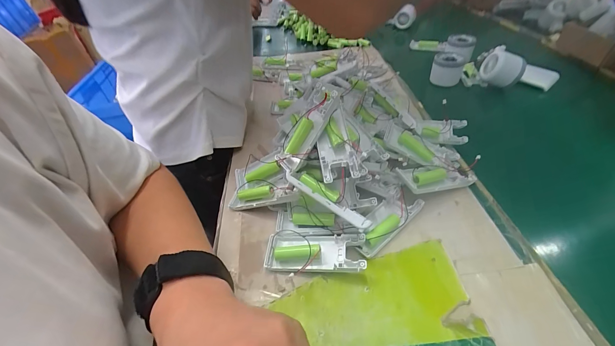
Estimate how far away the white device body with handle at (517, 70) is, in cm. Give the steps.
Edges: (484, 57), (548, 89)
Physical size ≈ 13.9 cm
Size in pixels = √((548 − 484)² + (89 − 57)²) = 72 px
Focal length ≈ 270 px
Depth = focal length × physical size ÷ size in pixels = 270 × 13.9 ÷ 72 = 52.1 cm
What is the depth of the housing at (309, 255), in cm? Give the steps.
Edges: (264, 259), (366, 260)
Physical size ≈ 10.9 cm
Size in pixels = √((366 − 264)² + (260 − 259)²) = 102 px
Depth = focal length × physical size ÷ size in pixels = 270 × 10.9 ÷ 102 = 28.9 cm
